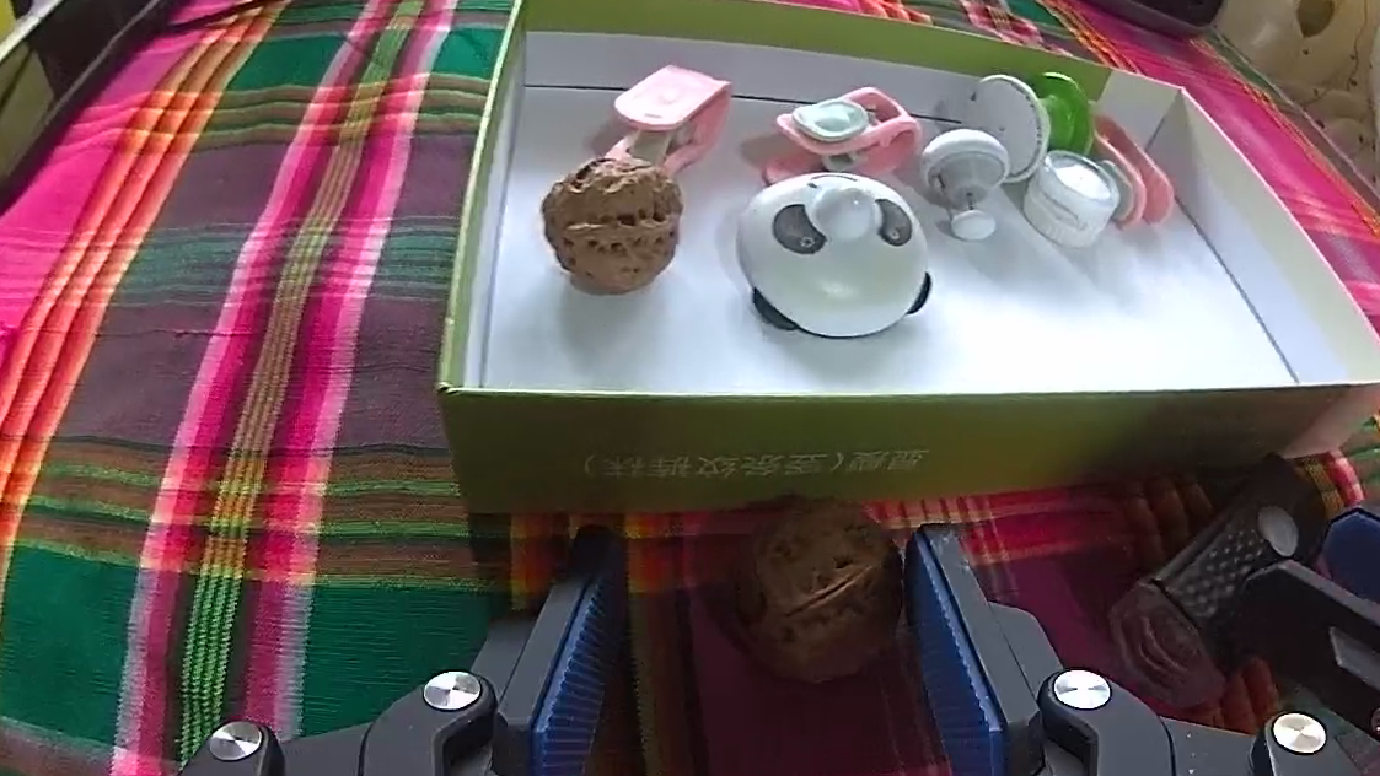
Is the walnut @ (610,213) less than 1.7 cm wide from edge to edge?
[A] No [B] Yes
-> A
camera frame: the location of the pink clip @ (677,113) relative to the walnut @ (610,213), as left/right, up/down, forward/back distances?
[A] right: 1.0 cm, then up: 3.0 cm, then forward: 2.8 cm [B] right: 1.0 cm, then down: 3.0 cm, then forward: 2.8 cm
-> A
